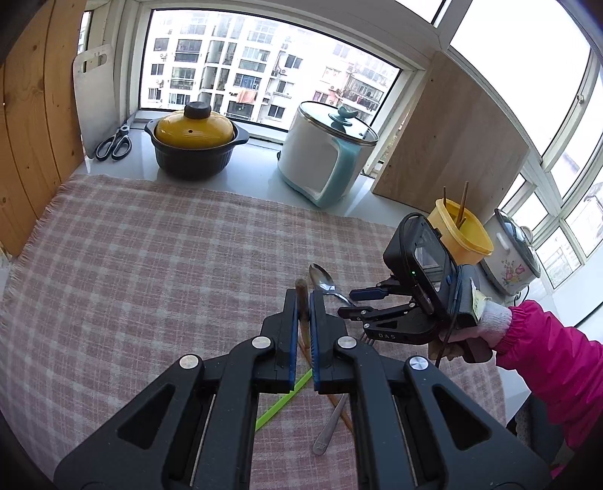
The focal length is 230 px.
> Could you check which is nearer to the camera, the wooden panel located at (x=445, y=151) or point (x=184, y=147)? Format: JSON
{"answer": "point (x=184, y=147)"}
> Could you check which is nearer to the camera, the white-and-teal cooker located at (x=324, y=158) or the yellow-lidded black pot located at (x=196, y=143)? Format: JSON
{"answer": "yellow-lidded black pot"}
> Could you check which is nearer to the camera, point (x=437, y=263) or point (x=218, y=91)? Format: JSON
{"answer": "point (x=437, y=263)"}
> Could you check which is nearer to the camera, point (x=188, y=151) or point (x=273, y=164)? Format: JSON
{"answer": "point (x=188, y=151)"}
> In three-dimensional space, how far apart are point (x=184, y=147) and the yellow-lidded black pot located at (x=196, y=143), in millimetres? Format: JSON
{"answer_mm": 20}
> camera to point (x=213, y=107) distance pls
Measure in millimetres. Format: JSON
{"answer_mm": 493}
> What's the depth of point (x=433, y=145) in this frame, in millimetres? Format: JSON
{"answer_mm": 484}
